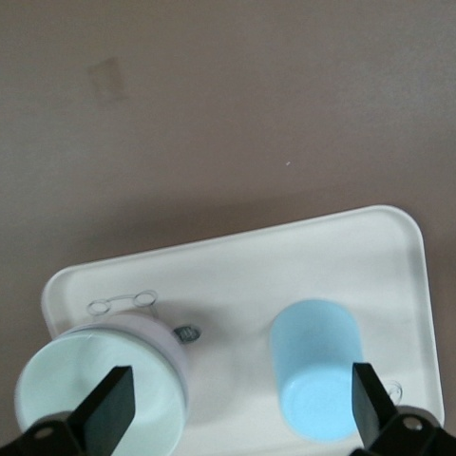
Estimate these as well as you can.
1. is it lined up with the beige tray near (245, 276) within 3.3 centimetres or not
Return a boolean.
True
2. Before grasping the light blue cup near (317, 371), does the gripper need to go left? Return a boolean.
False
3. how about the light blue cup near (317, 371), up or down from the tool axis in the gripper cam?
Down
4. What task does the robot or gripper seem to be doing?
Handling cups on a tray
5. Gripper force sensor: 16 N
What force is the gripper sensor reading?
The gripper force sensor reads 16 N.
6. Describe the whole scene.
A white tray with rounded corners and some printed line drawings sits on a plain brownish surface. On it are a light blue cup-like object on the right and a larger pale, whitish-mint round one on the left. Two black gripper fingers reach in from the bottom corners.
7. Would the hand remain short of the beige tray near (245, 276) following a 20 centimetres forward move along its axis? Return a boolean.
False
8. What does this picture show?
A black gripper is over a white tray that holds a light blue cup-like object and a larger pale one.
